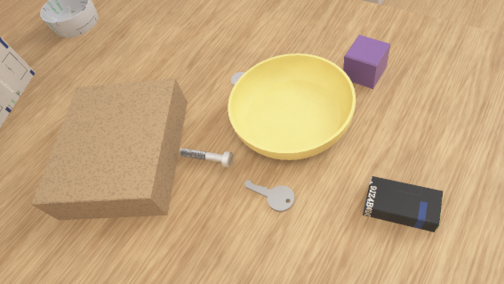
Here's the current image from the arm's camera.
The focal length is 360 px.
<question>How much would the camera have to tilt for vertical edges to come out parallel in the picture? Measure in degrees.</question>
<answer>about 54 deg</answer>
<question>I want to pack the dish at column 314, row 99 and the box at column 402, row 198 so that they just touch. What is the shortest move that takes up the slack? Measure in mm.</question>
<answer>about 43 millimetres</answer>
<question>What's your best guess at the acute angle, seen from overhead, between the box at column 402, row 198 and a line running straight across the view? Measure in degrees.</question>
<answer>about 20 deg</answer>
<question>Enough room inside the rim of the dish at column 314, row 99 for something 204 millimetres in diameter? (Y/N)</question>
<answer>N</answer>
